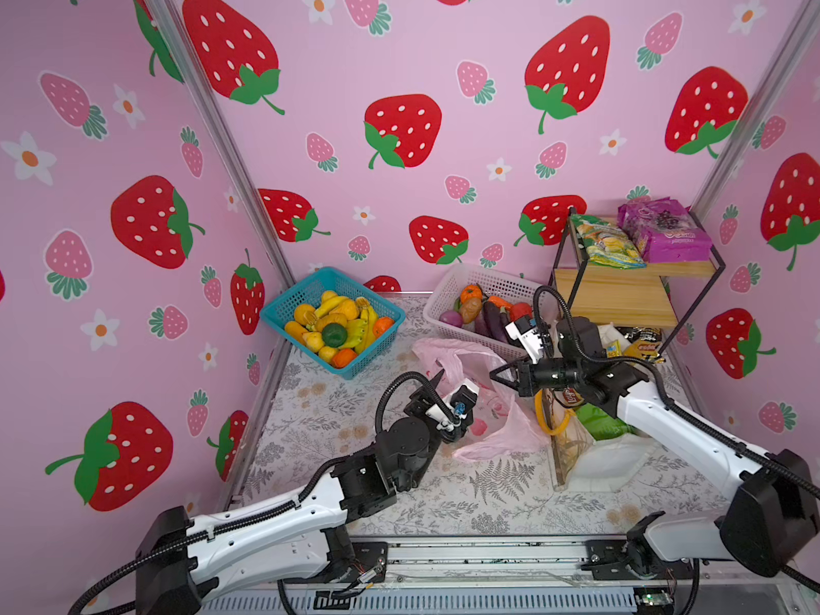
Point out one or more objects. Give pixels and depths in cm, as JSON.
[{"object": "green yellow snack bag", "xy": [606, 245], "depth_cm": 80.0}, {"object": "purple snack bag", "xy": [664, 230], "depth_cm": 78.9}, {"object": "purple onion", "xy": [453, 318], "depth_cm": 111.3}, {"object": "green lime", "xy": [334, 335], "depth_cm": 101.1}, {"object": "brown potato", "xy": [471, 307], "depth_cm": 111.5}, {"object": "small orange pumpkin", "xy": [470, 291], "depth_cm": 117.5}]
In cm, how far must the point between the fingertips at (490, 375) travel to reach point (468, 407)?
21.4
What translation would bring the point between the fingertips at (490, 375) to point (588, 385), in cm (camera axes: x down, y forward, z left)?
-0.3, -16.0, -14.3
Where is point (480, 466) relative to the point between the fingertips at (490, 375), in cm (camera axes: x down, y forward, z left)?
23.0, 11.8, 1.2
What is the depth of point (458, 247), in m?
1.153
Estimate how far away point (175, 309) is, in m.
0.741
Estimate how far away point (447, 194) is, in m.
1.014
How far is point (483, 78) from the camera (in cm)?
80.8
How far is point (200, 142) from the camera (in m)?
0.817
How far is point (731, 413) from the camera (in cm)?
92.6
